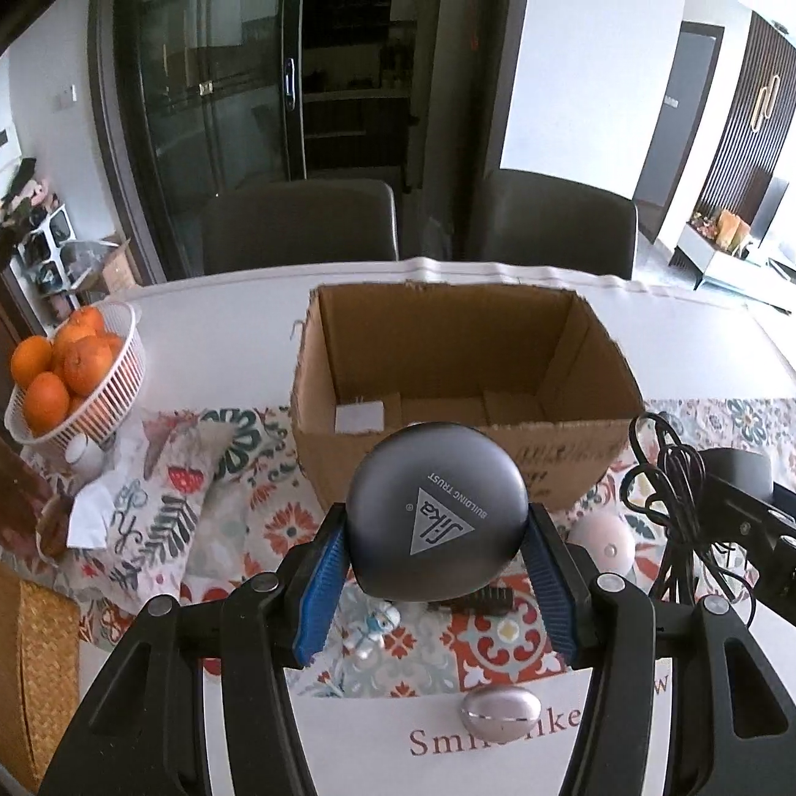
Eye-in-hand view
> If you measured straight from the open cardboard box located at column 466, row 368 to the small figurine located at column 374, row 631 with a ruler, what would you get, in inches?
It comes to 10.2 in.
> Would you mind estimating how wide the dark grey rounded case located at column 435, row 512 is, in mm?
Something like 52 mm.
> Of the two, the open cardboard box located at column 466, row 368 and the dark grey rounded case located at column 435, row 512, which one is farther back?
The open cardboard box.
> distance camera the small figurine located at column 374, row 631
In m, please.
It's about 0.256 m away.
